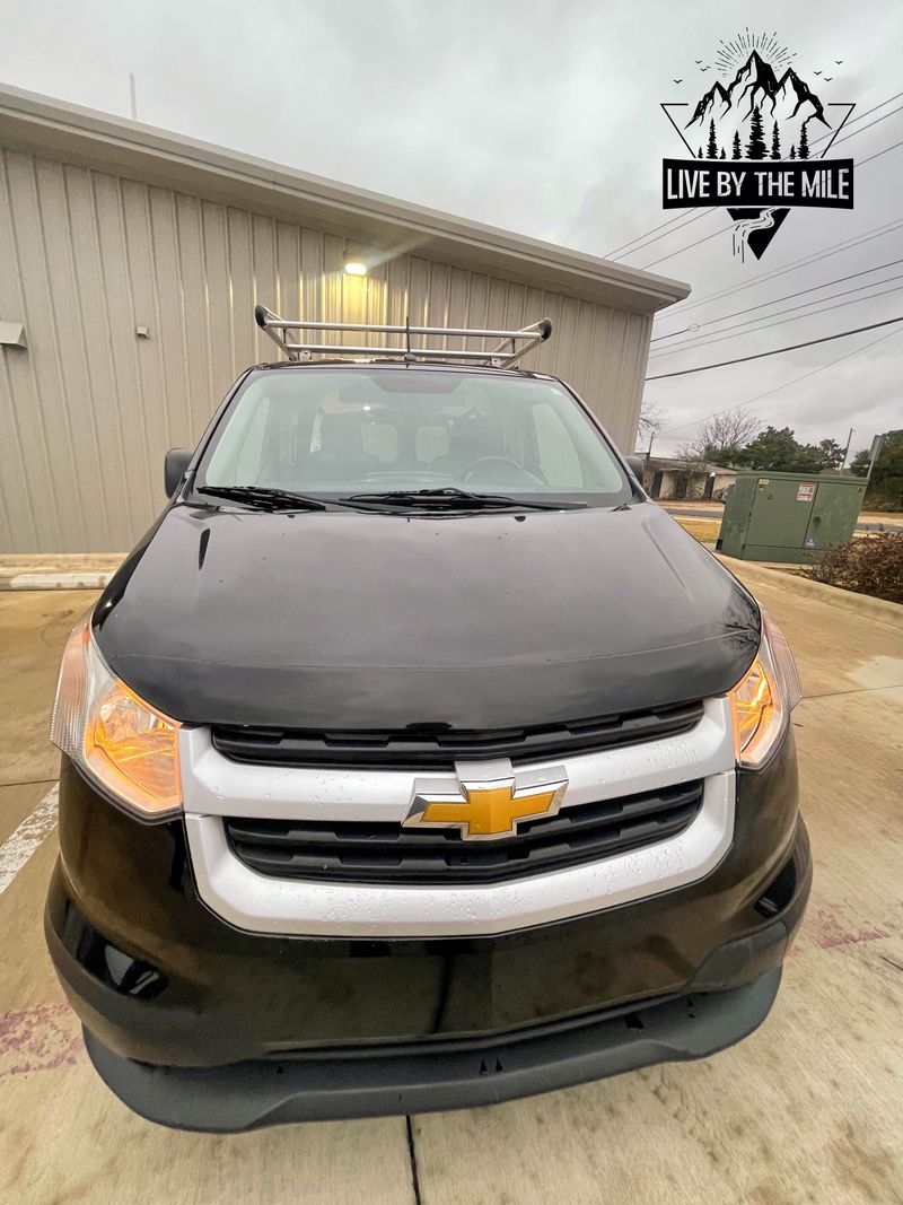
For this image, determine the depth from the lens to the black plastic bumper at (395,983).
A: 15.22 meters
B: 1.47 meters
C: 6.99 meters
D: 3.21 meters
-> B: 1.47 meters
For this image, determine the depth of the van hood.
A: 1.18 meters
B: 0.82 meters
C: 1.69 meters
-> C: 1.69 meters
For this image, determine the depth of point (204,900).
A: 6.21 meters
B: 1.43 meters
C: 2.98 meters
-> B: 1.43 meters
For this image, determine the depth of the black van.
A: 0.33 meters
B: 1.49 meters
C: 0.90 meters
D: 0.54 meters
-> B: 1.49 meters
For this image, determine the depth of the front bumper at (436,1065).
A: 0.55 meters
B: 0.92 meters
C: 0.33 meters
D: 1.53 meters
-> D: 1.53 meters
